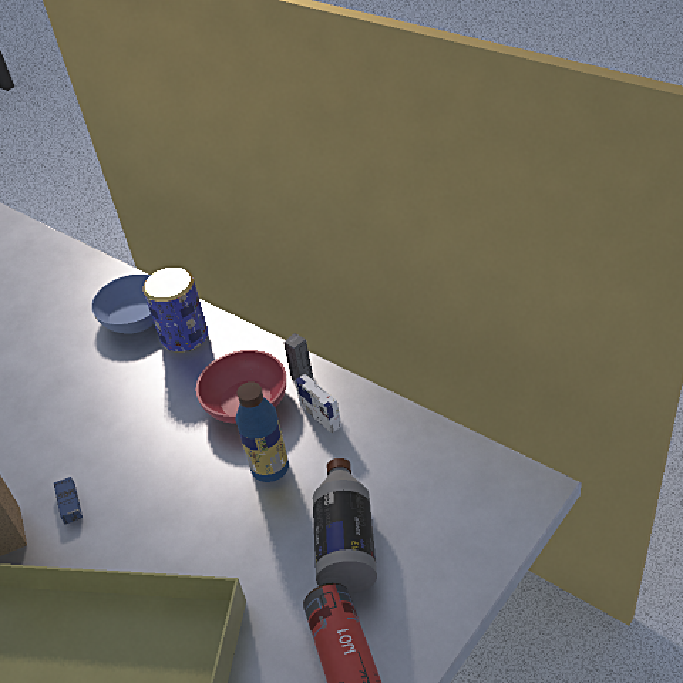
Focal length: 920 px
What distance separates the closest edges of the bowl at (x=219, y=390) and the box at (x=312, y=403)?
1.6 cm
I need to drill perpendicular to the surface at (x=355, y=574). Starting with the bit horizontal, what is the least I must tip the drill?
0 degrees
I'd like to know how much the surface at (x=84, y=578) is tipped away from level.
89 degrees
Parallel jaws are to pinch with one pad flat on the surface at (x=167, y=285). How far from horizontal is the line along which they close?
90 degrees
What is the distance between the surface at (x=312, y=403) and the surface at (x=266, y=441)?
11.7 cm
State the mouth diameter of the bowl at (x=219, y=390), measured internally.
11.9 cm
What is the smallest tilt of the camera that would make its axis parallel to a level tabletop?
44 degrees
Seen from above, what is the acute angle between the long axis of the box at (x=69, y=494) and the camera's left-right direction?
68 degrees
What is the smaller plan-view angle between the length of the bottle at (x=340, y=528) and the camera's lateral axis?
87 degrees
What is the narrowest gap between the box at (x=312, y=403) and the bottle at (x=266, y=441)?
6.7 cm
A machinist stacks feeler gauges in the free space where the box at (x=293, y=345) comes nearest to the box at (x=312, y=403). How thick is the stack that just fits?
2.9 cm
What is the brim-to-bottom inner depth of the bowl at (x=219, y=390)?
3.5 cm
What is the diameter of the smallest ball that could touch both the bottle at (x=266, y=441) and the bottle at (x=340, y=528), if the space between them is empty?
6.2 cm
